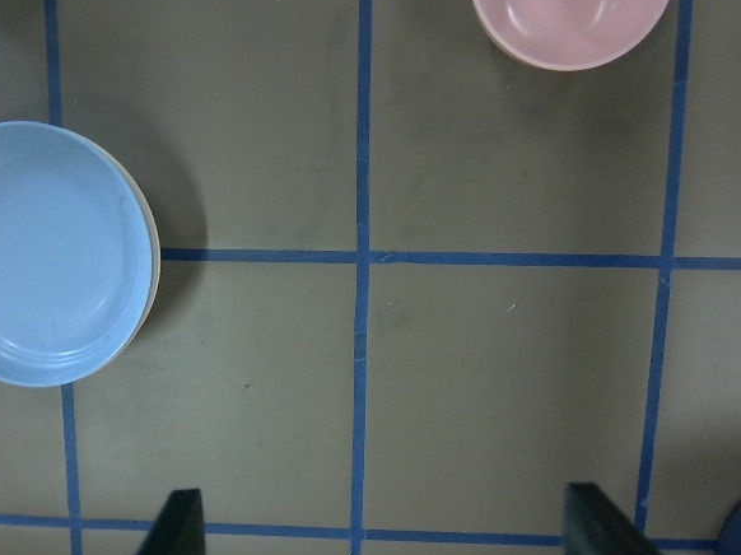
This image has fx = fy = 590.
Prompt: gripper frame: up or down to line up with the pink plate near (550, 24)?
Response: up

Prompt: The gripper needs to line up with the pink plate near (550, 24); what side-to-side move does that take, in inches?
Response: 5.7 inches to the right

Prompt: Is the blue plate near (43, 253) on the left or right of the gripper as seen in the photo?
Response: left

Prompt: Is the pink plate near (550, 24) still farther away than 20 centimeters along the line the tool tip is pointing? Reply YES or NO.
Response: YES

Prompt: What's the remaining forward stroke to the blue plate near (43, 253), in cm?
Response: roughly 32.8 centimeters

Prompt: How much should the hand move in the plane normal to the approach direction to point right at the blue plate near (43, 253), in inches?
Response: 9.9 inches to the left; 1.9 inches up

